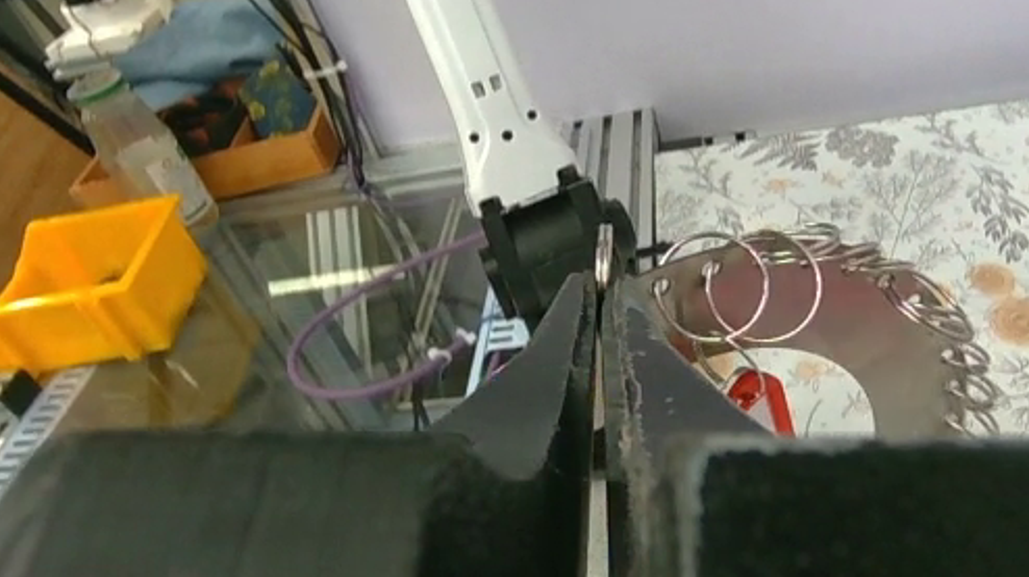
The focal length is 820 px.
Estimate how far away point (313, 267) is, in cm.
71.6
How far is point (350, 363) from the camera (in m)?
0.609
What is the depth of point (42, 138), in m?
2.136
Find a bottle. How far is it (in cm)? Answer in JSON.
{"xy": [138, 151], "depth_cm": 73.2}
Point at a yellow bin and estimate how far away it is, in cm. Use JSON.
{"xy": [138, 263], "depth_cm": 63.2}
